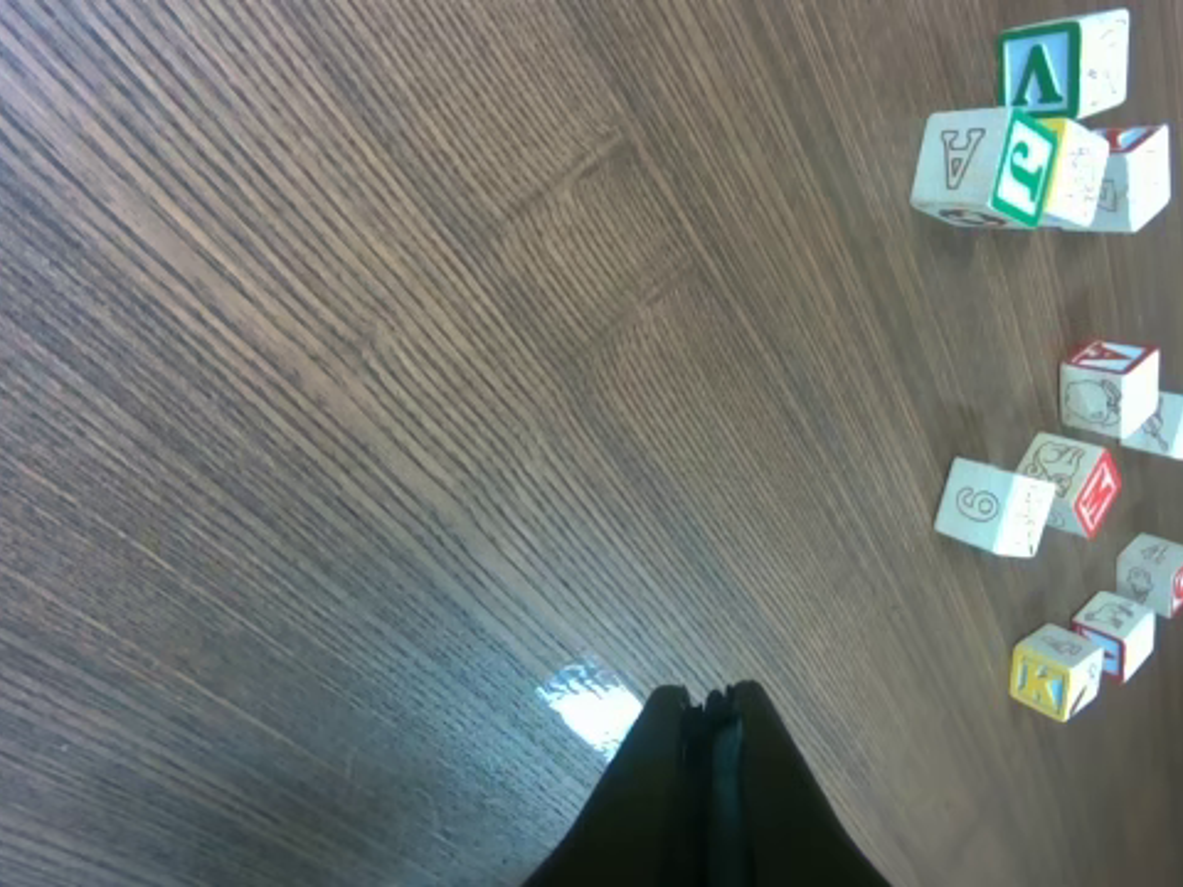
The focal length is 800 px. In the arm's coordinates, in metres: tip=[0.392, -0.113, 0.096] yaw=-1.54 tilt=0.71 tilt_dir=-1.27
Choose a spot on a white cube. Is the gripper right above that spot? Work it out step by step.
White cube: at (994, 508)
Where the gripper would land: (396, 490)
Error right in the image ≈ 0.203 m
Error up in the image ≈ -0.043 m
Image right, in the arm's axes = (cos(yaw), sin(yaw)) = (cos(-1.54), sin(-1.54)) = (0.031, -1.000)
Image up, in the arm's axes = (-sin(yaw), cos(yaw)) = (1.000, 0.031)
Move = error right × image right + error up × image up = 0.203 × (0.031, -1.000) + (-0.043) × (1.000, 0.031) = (-0.037, -0.204) m
Goal = tip + move = (0.392, -0.113) + (-0.037, -0.204) = (0.355, -0.317) m
Length of the move = √((-0.037)² + (-0.204)²) = 0.207 m
Lined up (within 0.02 m)? 0.207 ≥ 0.02, so no
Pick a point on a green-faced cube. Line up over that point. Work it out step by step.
Green-faced cube: at (1065, 52)
Where the gripper would land: (396, 490)
Error right in the image ≈ 0.211 m
Error up in the image ≈ 0.111 m
Image right, in the arm's axes = (cos(yaw), sin(yaw)) = (cos(-1.54), sin(-1.54)) = (0.031, -1.000)
Image up, in the arm's axes = (-sin(yaw), cos(yaw)) = (1.000, 0.031)
Move = error right × image right + error up × image up = 0.211 × (0.031, -1.000) + 0.111 × (1.000, 0.031) = (0.118, -0.208) m
Goal = tip + move = (0.392, -0.113) + (0.118, -0.208) = (0.510, -0.321) m
Length of the move = √(0.118² + (-0.208)²) = 0.239 m
Already lined up (within 0.02 m)? 0.239 ≥ 0.02, so no
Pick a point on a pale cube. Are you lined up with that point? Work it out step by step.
Pale cube: at (1053, 678)
Where the gripper would land: (396, 490)
Error right in the image ≈ 0.278 m
Error up in the image ≈ -0.147 m
Image right, in the arm's axes = (cos(yaw), sin(yaw)) = (cos(-1.54), sin(-1.54)) = (0.031, -1.000)
Image up, in the arm's axes = (-sin(yaw), cos(yaw)) = (1.000, 0.031)
Move = error right × image right + error up × image up = 0.278 × (0.031, -1.000) + (-0.147) × (1.000, 0.031) = (-0.138, -0.283) m
Goal = tip + move = (0.392, -0.113) + (-0.138, -0.283) = (0.254, -0.396) m
Length of the move = √((-0.138)² + (-0.283)²) = 0.315 m
Lined up (within 0.02 m)? 0.315 ≥ 0.02, so no
